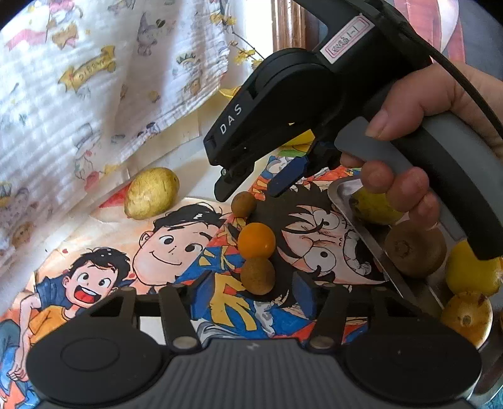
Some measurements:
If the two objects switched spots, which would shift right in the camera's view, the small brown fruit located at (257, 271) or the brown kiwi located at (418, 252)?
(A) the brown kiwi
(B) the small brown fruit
B
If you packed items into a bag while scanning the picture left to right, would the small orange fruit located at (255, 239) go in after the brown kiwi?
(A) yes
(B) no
B
